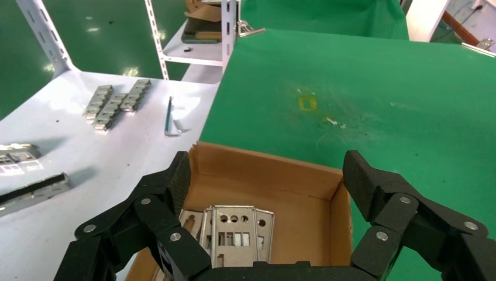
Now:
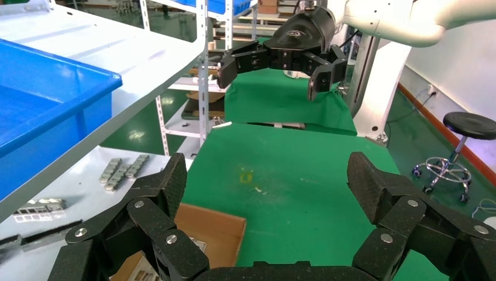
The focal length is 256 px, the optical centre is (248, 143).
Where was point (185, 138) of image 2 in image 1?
[189, 65]
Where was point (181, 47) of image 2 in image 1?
out of view
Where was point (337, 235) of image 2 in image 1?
[480, 190]
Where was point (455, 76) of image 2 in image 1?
out of view
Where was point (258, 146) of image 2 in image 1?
[312, 58]
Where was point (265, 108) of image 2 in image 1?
[293, 19]
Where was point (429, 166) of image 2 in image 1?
hidden
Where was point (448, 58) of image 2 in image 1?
out of view
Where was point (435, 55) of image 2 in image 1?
out of view
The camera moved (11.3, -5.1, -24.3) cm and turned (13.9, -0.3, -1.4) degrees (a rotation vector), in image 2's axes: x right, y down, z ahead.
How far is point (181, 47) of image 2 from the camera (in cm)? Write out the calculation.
In image 1: out of view, so can't triangulate
Estimated depth ≈ 65.4 cm
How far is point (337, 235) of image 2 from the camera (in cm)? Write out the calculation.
In image 1: (480, 190)
Lens distortion: small
Without the rotation = (480, 190) rotated by (-13.9, 0.3, 1.4) degrees = (500, 265)
Shift in x = 500 − 337 = 163 px
Pixels from centre = 500 − 248 = 252 px
Depth = (focal length × move right − pixels from centre × move ahead) / shift = (256 × 11.3 − 252 × (-24.3)) / 163 = (2892.8 − (-6123.6)) / 163 = 9016.4 / 163 = 55.3 cm
